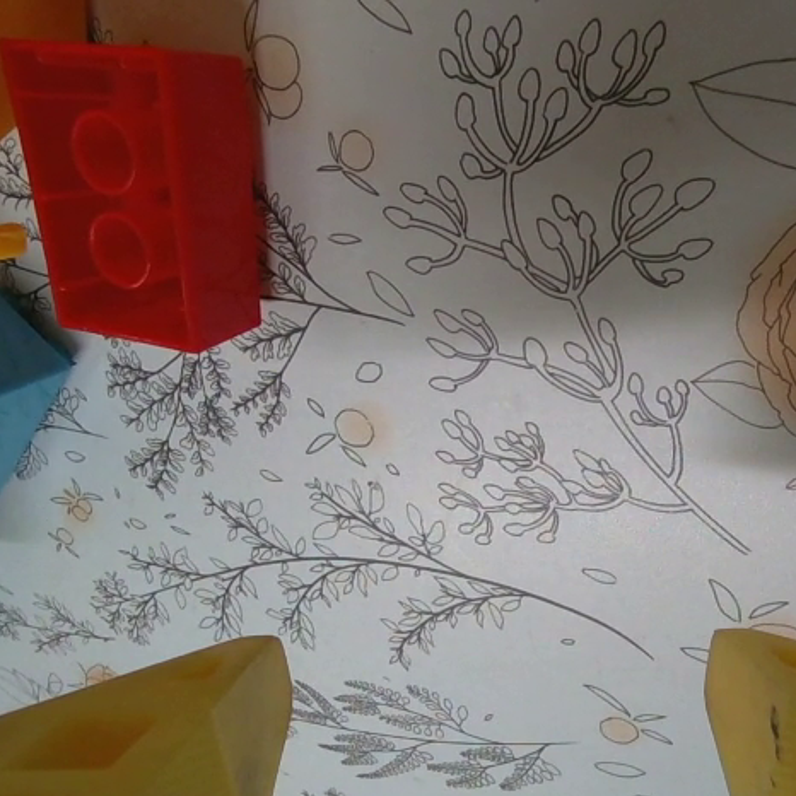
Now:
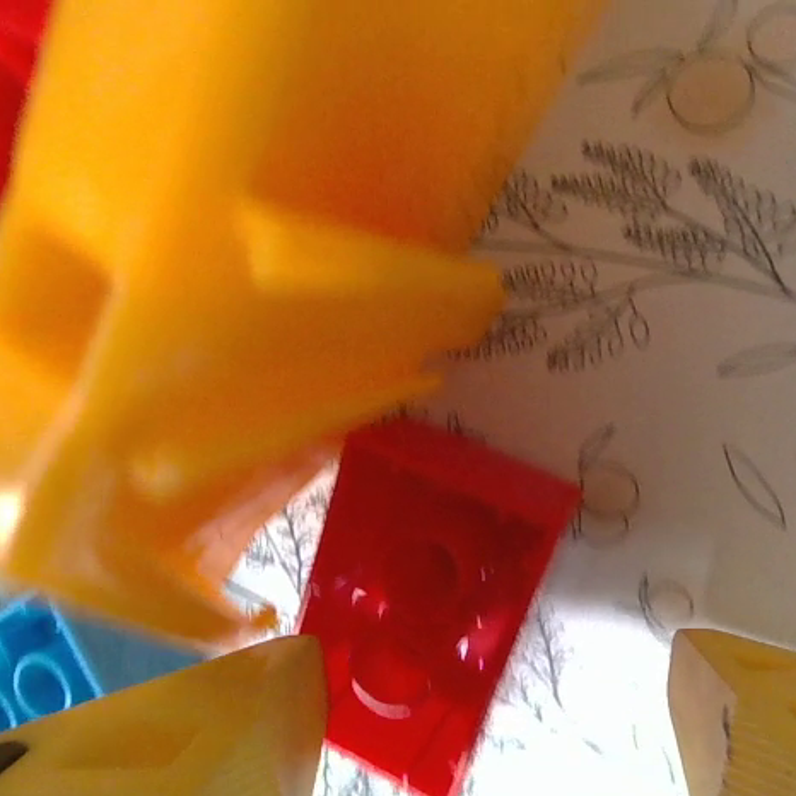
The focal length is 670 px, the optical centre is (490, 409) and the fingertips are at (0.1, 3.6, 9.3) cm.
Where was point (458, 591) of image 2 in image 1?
[132, 159]
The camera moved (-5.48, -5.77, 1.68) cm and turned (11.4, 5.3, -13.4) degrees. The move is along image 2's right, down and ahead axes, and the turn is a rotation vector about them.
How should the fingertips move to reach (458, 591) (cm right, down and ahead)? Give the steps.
In image 1: (132, 159)
Lens distortion: small
Without the rotation = (132, 159) rotated by (-11.4, -5.3, 13.4) degrees = (128, 212)
Shift in y = 212 − 591 = -379 px
Pixels from centre = 212 − 409 = -197 px
Depth = (focal length × move down − pixels from centre × move ahead) ÷ shift = (670 × (-5.77) − (-197) × 1.68) ÷ (-379) = (-3865.9 − (-330.96)) ÷ (-379) = -3534.94 ÷ (-379) = 9.3 cm
Right of the camera = (x − centre x) × depth ÷ focal length = (458 − 490) × 9.3 ÷ 670 = -0.4 cm
Down from the camera = (y − centre y) × depth ÷ focal length = (591 − 409) × 9.3 ÷ 670 = 2.5 cm
Offset = (right, down, depth) − fingertips = (-0.4, 2.5, 9.3) − (0.1, 3.6, 9.3) = (-0.5, -1.1, 0.0) cm
Would the fingertips close on that exact spot? yes
